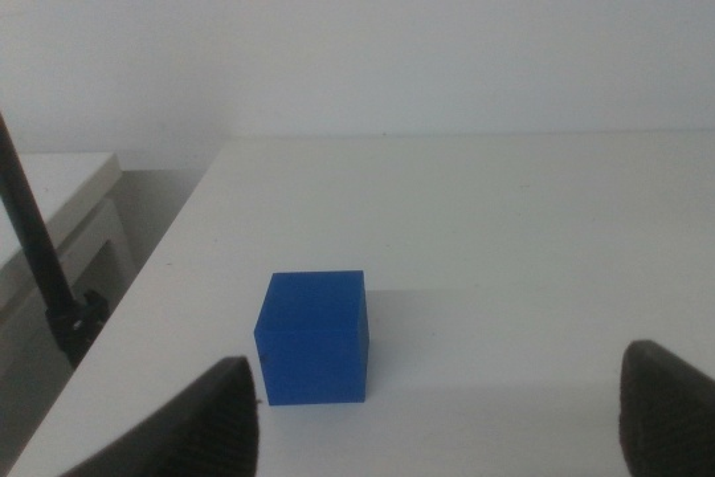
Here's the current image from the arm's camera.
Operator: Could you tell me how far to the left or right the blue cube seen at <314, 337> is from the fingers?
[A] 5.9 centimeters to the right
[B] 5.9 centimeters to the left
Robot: [B] 5.9 centimeters to the left
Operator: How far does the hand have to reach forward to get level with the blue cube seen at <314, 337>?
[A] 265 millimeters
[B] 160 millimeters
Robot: [B] 160 millimeters
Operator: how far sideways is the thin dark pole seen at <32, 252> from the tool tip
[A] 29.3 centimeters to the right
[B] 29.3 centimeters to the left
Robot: [B] 29.3 centimeters to the left
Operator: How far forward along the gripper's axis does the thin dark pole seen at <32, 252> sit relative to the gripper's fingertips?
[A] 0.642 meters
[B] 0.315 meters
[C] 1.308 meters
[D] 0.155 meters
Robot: [B] 0.315 meters
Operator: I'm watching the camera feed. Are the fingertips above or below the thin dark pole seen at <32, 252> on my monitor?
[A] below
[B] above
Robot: [A] below
